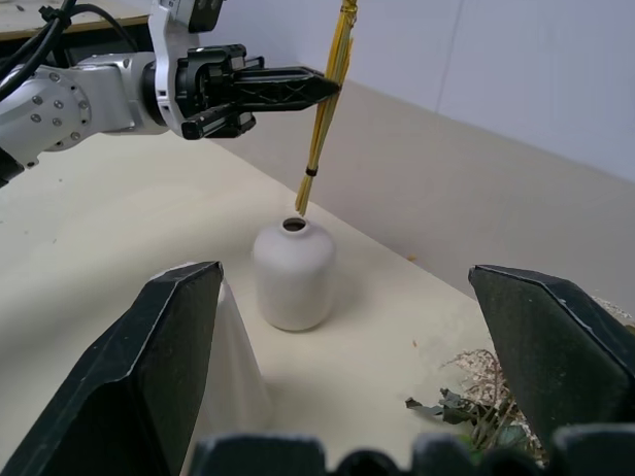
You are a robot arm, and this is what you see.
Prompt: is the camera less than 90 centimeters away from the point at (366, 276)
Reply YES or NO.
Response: YES

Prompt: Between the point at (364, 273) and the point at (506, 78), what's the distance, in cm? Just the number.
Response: 48.7

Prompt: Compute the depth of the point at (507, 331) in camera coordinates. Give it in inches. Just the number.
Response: 3.4

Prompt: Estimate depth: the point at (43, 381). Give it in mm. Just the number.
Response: 320

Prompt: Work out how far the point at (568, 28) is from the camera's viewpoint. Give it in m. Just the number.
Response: 0.598

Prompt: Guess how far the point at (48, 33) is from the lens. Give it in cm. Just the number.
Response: 23.5

